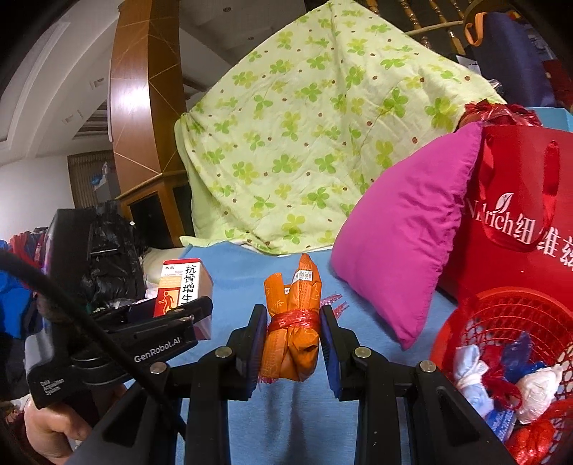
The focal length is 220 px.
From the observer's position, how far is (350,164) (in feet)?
2.838

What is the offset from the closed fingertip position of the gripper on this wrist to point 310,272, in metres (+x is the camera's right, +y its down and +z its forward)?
(0.012, -0.024, 0.010)

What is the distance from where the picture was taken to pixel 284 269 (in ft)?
2.171

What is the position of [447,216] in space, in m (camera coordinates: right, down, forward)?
(0.235, -0.053, 0.264)

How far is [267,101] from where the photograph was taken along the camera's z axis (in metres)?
0.891

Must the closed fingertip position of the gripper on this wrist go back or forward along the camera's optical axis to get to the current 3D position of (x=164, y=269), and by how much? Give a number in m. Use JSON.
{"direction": "forward", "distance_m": 0.085}

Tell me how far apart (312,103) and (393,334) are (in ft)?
3.265

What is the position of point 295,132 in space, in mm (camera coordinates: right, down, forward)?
(26, -560, 918)

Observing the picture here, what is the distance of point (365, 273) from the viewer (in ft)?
1.220

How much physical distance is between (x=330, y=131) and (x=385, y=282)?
81.7 centimetres

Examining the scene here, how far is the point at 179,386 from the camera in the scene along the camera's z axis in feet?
0.197

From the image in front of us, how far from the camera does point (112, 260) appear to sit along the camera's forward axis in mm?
678

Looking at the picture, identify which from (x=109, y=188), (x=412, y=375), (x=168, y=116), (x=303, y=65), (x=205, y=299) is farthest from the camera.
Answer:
(x=109, y=188)

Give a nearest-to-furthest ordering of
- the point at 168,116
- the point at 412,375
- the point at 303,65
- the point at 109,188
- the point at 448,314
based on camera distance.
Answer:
the point at 412,375 < the point at 448,314 < the point at 303,65 < the point at 168,116 < the point at 109,188

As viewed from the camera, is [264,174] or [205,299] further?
[264,174]

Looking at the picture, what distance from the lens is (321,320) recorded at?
4.47 inches

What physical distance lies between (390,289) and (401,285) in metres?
0.019

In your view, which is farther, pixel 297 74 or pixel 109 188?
pixel 109 188

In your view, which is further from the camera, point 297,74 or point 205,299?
point 297,74

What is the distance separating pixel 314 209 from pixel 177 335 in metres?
0.847

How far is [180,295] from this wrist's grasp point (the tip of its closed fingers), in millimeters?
126

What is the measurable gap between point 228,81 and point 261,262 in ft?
3.300

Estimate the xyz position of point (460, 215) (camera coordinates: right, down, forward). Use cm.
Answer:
(27.1, -5.9, 26.9)

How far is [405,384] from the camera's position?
0.060 metres

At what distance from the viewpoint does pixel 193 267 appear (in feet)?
0.731

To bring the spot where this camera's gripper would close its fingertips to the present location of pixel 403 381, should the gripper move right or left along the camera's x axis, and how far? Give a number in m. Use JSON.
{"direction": "right", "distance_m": 0.040}

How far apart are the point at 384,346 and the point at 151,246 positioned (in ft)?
3.955
